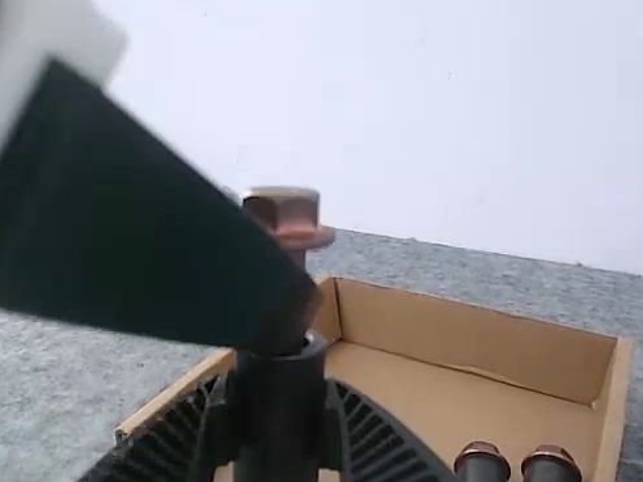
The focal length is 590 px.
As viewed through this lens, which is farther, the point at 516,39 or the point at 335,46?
the point at 335,46

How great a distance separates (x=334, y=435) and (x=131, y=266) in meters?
0.056

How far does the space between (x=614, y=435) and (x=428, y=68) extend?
284 mm

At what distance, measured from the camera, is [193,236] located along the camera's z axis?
7.2 cm

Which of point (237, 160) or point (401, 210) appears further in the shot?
point (237, 160)

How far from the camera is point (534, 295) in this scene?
36.7 cm

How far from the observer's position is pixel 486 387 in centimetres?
27.9

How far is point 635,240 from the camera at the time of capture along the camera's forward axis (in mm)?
383

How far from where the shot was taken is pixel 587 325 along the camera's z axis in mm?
331

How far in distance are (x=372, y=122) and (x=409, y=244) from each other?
0.095 metres

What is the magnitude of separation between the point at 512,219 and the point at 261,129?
0.707 feet

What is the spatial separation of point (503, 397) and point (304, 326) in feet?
0.649

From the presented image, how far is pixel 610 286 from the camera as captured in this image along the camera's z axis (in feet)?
1.225

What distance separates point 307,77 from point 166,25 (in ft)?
0.462

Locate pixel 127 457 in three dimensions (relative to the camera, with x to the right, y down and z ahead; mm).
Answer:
(-28, 32, 85)

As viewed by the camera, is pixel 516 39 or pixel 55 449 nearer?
pixel 55 449

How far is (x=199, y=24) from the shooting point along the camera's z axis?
491 mm

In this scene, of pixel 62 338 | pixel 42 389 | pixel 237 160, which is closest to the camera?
pixel 42 389

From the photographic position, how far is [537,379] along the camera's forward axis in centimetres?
27.1

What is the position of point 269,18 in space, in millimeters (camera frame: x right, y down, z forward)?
(-40, -169, 458)

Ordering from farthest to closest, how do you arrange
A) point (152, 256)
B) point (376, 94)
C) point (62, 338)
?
1. point (376, 94)
2. point (62, 338)
3. point (152, 256)

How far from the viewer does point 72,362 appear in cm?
32.8

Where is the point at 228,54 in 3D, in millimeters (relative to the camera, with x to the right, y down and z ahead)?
(-76, -152, 488)
